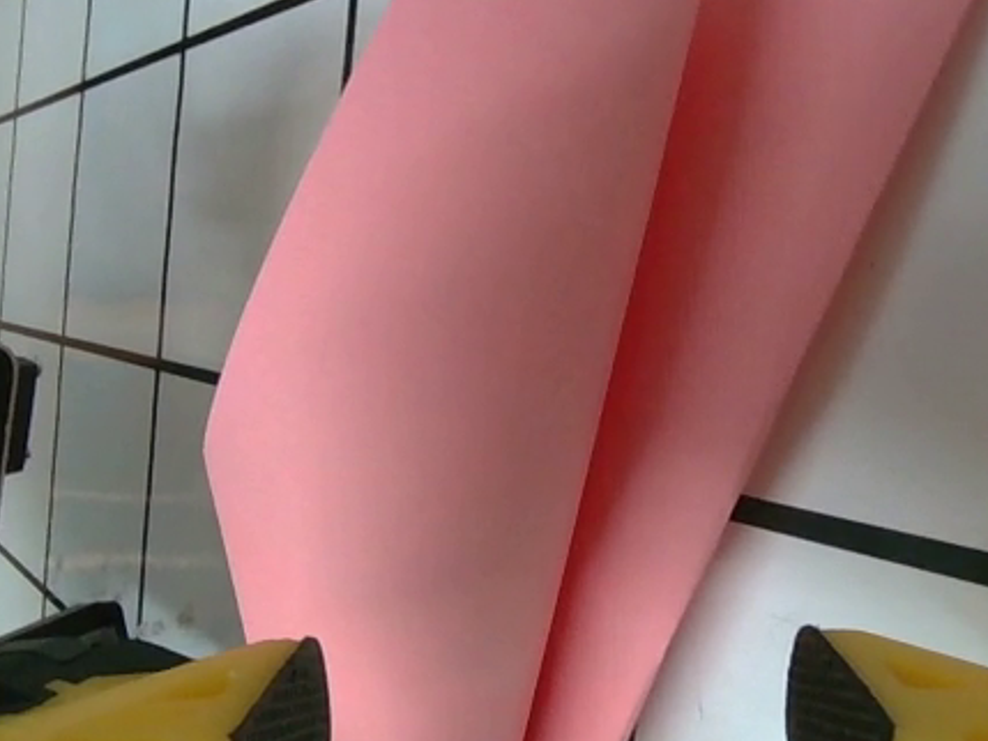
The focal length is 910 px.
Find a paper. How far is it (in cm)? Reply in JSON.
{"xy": [470, 371], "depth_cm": 11.4}
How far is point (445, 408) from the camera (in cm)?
11.5
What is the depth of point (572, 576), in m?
0.141
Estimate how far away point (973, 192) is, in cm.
10.7
